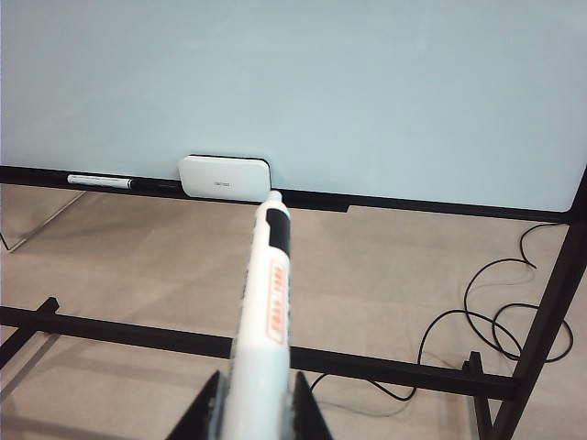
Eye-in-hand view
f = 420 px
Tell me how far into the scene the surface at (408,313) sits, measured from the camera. 1.31 metres
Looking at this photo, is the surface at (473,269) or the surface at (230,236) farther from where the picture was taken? the surface at (230,236)
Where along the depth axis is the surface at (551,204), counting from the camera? 0.52 metres
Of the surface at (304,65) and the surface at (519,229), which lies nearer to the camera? the surface at (304,65)
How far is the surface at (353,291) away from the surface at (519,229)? 0.76 metres
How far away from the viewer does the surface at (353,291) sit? 1.40 metres
